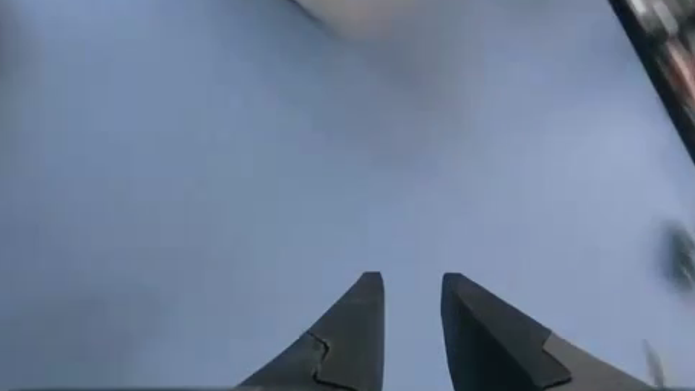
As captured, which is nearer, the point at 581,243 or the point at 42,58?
the point at 42,58

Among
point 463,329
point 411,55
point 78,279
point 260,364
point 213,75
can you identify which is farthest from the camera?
point 411,55

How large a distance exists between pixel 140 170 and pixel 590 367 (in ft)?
0.640

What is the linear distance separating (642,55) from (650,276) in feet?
1.002

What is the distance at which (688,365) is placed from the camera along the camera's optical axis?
45.8cm

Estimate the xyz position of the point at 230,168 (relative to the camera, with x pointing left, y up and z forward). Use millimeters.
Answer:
(57, 13, 233)

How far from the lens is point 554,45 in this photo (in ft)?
1.537

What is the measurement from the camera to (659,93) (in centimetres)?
59.6

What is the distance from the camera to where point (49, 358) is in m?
0.172

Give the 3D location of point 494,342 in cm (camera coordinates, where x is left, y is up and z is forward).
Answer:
(-2.2, -2.2, 6.9)

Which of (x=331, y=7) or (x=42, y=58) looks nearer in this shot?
(x=42, y=58)

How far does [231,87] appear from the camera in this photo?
246 millimetres

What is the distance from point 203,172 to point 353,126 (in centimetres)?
9.9

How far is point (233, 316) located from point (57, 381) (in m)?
0.069

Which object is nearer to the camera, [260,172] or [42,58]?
[42,58]

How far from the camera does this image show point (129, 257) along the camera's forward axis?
19.6 centimetres

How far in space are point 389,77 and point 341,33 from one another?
0.138 feet

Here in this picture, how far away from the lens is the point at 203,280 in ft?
0.688

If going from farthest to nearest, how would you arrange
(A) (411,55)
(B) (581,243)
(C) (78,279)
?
1. (B) (581,243)
2. (A) (411,55)
3. (C) (78,279)

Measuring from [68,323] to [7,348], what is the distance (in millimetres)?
19

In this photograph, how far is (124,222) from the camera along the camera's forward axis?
0.199 meters

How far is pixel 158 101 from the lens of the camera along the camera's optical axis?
0.727 feet

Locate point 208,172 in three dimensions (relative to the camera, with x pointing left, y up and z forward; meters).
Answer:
(0.065, 0.011, 0.226)
